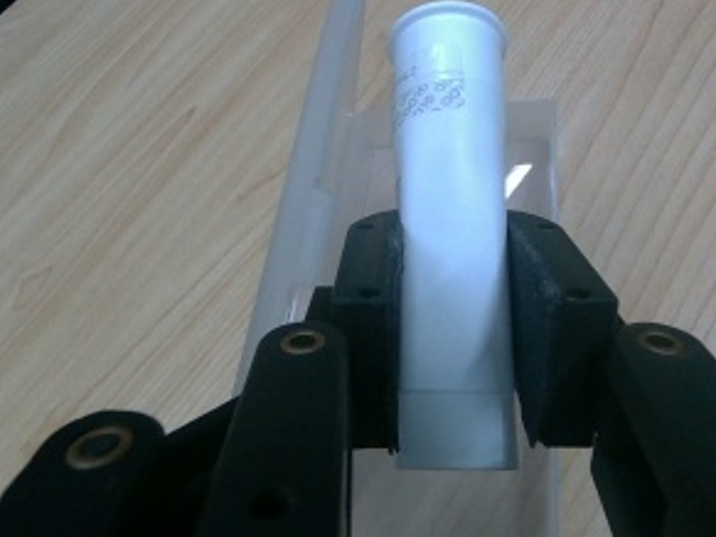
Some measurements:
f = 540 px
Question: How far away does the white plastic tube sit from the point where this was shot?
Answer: 9.8 cm.

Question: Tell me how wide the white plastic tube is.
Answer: 1.9 cm.

